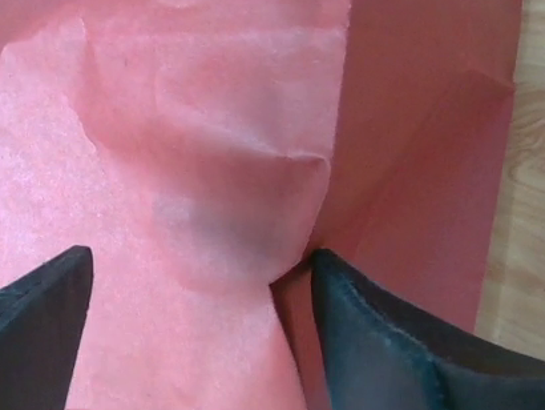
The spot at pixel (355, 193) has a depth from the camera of 13.5 centimetres.
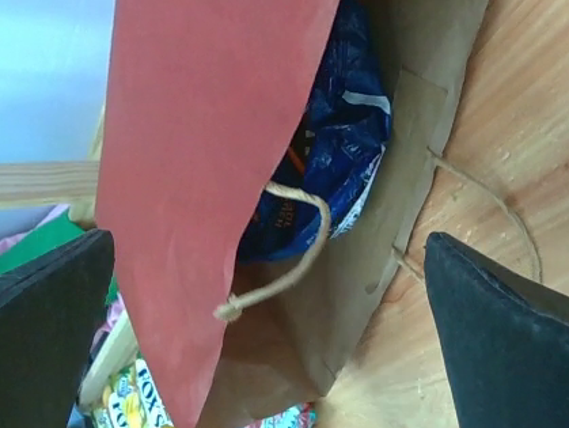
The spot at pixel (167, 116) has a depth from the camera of 34.8 centimetres.
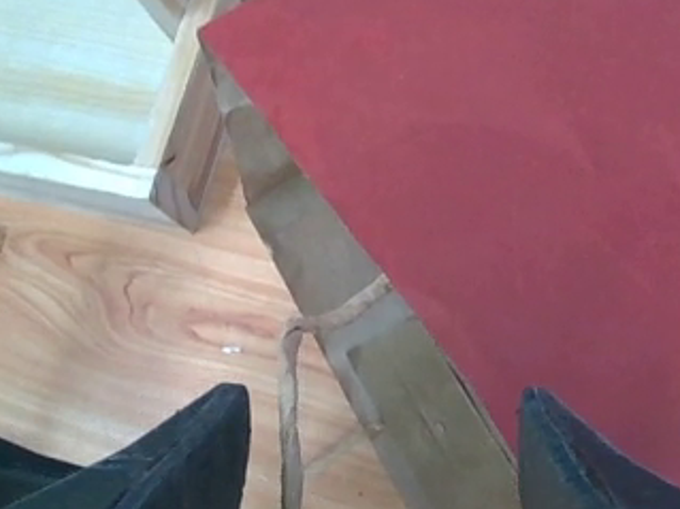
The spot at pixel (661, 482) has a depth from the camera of 9.4 centimetres.
